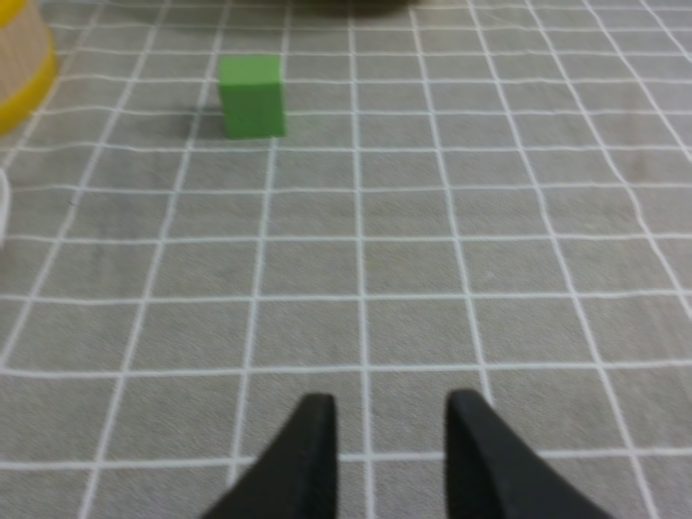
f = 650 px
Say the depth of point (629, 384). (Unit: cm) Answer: I'd say 25.9 cm.
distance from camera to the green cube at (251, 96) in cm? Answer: 37.4 cm.
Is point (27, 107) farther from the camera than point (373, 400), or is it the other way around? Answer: Farther: point (27, 107)
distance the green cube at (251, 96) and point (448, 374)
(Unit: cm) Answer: My estimate is 20.2 cm.
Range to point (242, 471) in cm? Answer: The camera is 22.9 cm from point (242, 471).
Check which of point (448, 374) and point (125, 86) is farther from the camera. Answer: My answer is point (125, 86).
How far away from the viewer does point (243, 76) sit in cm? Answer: It's roughly 37.5 cm from the lens.
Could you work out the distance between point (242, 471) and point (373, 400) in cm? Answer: ~5.6 cm
